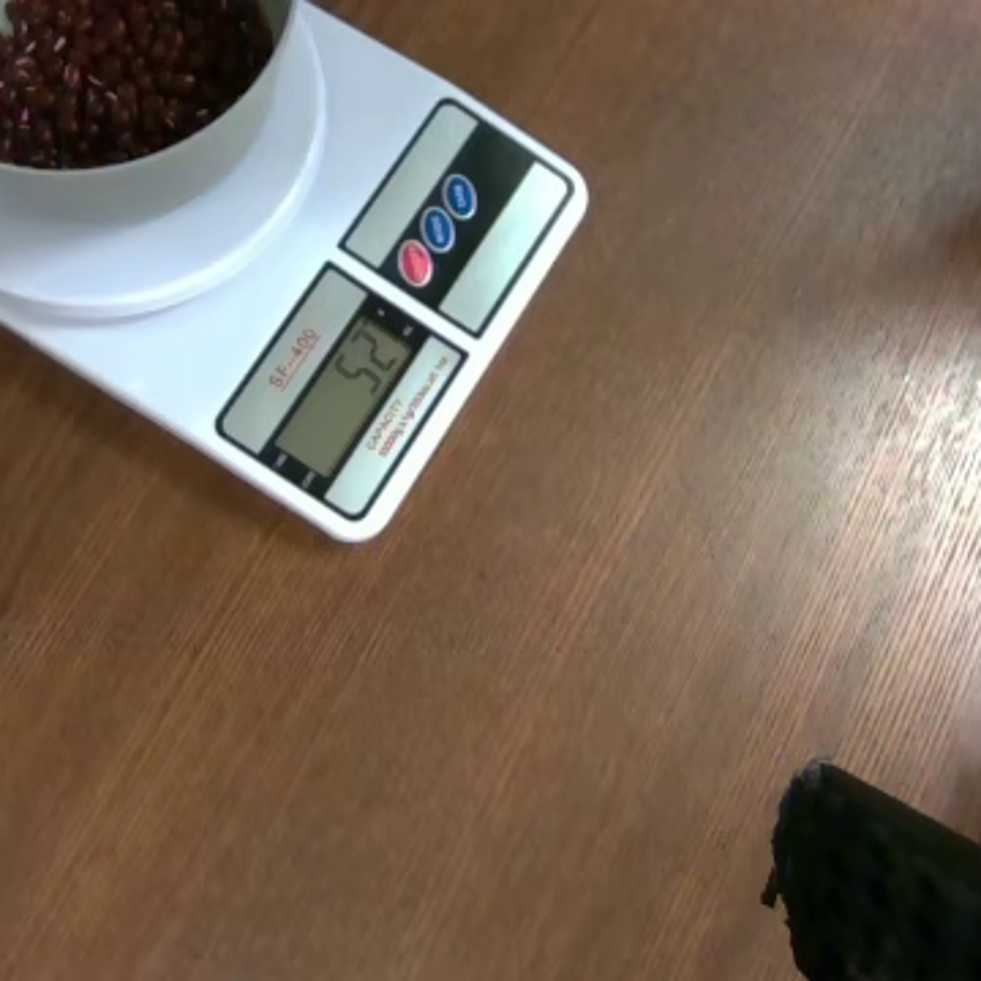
how far ahead along the gripper direction is the scale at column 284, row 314
No need to be exact. Use a full sentence. For the fingertips to be even with the scale, the arm must advance 8 inches.
For the next grasp on the scale, shift left or shift right? Use a full sentence. Relative to my fingers, the scale is on my left.
